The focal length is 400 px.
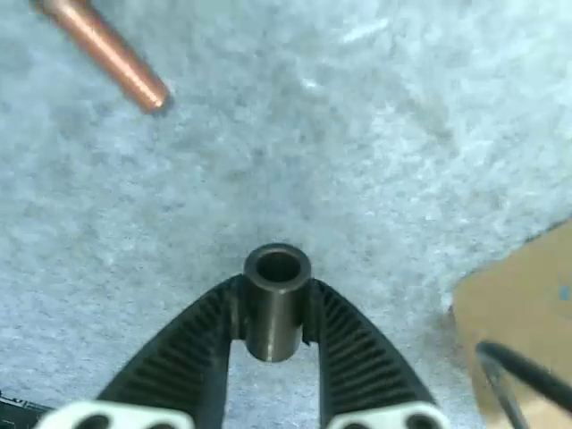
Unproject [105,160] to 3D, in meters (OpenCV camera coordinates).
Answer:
(-0.057, -0.016, 0.120)

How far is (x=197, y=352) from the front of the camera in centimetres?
9.3

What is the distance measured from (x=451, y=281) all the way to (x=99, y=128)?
12.7cm

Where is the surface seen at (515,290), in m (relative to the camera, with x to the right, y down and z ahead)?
(0.070, 0.024, 0.130)

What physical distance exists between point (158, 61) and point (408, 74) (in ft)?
0.197

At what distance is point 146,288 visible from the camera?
16.2 centimetres

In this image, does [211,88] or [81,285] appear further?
[81,285]

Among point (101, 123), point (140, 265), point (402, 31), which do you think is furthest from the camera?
point (140, 265)

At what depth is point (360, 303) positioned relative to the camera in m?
0.160

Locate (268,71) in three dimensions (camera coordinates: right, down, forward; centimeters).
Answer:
(-0.7, -3.4, 9.7)

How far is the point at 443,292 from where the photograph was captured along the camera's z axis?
0.499ft

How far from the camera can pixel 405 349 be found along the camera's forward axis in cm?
18.0

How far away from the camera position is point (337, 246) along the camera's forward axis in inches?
5.47

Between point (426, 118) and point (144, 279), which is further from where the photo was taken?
point (144, 279)

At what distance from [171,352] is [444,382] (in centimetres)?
15.5

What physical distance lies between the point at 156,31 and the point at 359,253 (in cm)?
9.1

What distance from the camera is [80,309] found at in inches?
6.90

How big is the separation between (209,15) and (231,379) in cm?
17.5

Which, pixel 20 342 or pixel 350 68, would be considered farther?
pixel 20 342

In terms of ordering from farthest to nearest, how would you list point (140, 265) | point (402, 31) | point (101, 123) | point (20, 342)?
point (20, 342) → point (140, 265) → point (101, 123) → point (402, 31)

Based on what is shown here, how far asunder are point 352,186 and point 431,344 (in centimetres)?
9.5

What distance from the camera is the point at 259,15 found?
0.290 ft

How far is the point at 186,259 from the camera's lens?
0.489 ft
